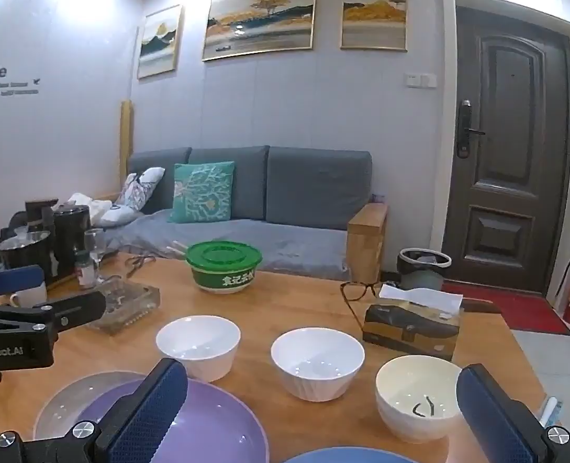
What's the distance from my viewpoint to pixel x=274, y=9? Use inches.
69.5 inches

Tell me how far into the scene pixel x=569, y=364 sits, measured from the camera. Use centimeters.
97.2 centimeters

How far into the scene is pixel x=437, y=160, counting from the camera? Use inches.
66.2 inches

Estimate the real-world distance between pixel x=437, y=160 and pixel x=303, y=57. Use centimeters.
102.6 centimeters

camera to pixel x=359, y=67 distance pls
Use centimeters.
171.3 centimeters

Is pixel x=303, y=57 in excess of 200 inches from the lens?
no

